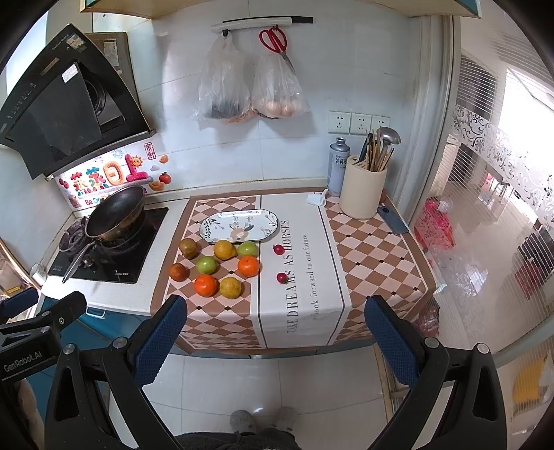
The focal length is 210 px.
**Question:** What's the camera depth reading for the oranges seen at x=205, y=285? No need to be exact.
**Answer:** 55 cm.

